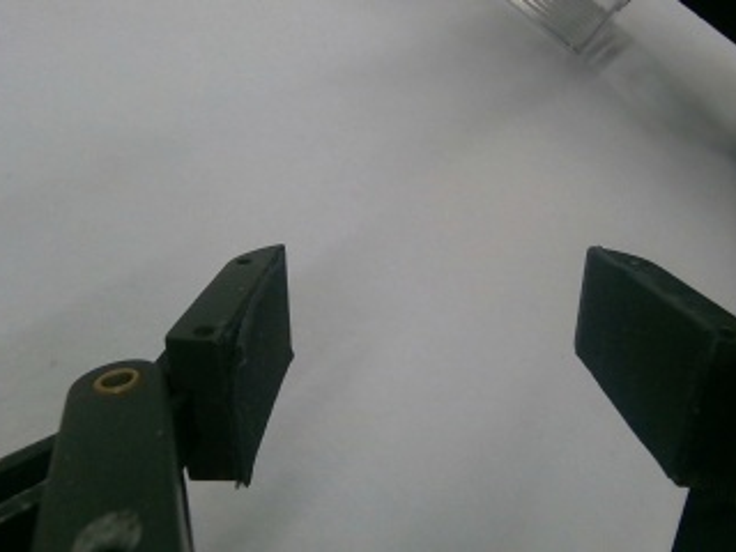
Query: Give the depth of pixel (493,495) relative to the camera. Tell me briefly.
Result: About 16.3 cm from the camera.
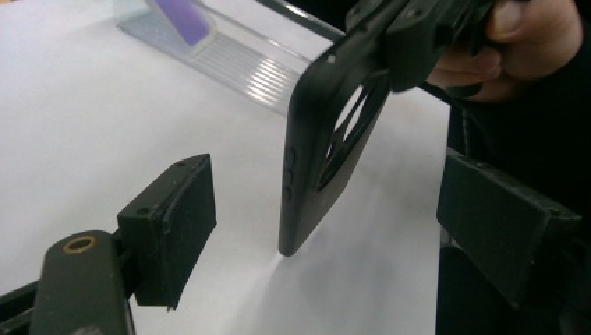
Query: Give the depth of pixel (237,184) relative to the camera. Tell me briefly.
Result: About 25.9 cm from the camera.
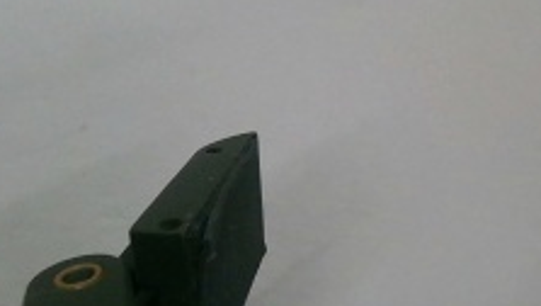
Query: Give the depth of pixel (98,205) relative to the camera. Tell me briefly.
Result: About 15.3 cm from the camera.
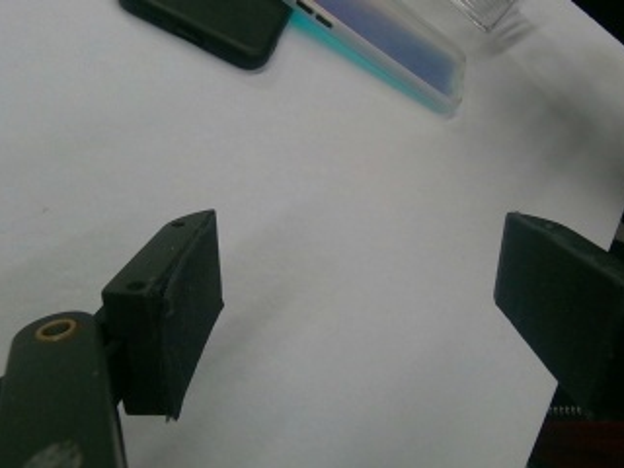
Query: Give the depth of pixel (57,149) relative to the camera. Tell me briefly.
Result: About 15.4 cm from the camera.
